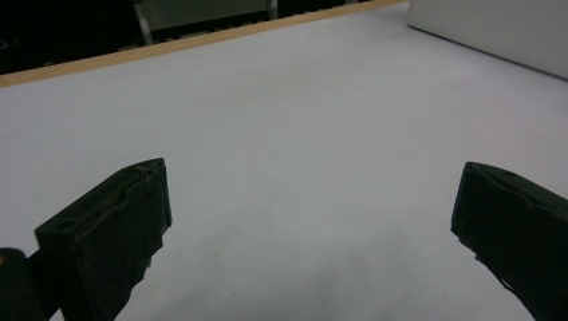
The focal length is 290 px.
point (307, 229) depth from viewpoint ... 7.1 in
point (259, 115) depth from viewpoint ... 10.7 in
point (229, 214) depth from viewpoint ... 7.4 in
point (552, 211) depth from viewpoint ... 2.5 in
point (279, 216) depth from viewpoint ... 7.4 in
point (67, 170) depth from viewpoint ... 8.5 in
